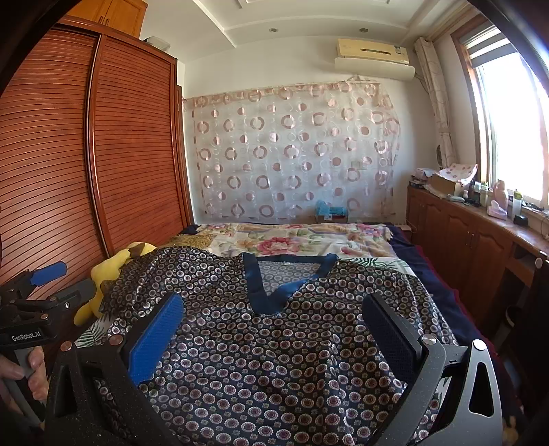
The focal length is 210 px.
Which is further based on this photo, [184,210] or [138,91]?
[184,210]

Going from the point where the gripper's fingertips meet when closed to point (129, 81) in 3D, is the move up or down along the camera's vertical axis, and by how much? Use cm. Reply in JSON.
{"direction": "up", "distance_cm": 85.5}

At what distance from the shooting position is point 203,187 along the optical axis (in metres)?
2.249

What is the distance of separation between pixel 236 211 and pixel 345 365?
2152mm

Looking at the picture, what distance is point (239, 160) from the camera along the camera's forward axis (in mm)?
2086

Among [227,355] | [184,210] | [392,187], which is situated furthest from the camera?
[392,187]

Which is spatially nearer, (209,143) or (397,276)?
(397,276)

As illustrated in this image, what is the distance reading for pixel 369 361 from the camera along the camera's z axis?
219 mm

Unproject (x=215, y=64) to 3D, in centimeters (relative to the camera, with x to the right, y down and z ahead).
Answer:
(-65.1, -193.8, 177.2)

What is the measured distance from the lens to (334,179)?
6.569ft

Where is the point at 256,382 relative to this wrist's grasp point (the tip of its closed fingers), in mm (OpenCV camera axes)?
(-22, 146, 88)

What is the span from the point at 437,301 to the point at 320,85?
6.715 feet

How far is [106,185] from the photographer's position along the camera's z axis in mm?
723

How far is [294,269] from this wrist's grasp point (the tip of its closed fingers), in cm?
35.4

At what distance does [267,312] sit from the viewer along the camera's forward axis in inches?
13.59

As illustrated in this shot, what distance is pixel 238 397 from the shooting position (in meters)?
0.197

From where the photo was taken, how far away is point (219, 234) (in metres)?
1.385

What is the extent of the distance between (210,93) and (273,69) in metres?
0.740

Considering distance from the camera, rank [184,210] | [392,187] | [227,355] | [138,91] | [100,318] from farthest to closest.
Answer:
[392,187] → [184,210] → [138,91] → [100,318] → [227,355]

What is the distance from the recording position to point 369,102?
1.654m

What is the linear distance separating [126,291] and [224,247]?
2.922ft

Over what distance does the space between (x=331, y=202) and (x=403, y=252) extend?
115.1 centimetres

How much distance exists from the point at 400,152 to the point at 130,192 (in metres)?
2.288

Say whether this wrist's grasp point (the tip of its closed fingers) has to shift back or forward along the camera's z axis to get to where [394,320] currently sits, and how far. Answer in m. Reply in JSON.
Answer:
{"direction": "back", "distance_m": 0.050}

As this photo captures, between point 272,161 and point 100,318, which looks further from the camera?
point 272,161

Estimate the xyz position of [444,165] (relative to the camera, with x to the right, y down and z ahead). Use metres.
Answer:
(1.674, -0.682, 1.502)

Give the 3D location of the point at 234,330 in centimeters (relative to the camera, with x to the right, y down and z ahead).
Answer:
(-6.1, 15.0, 30.9)
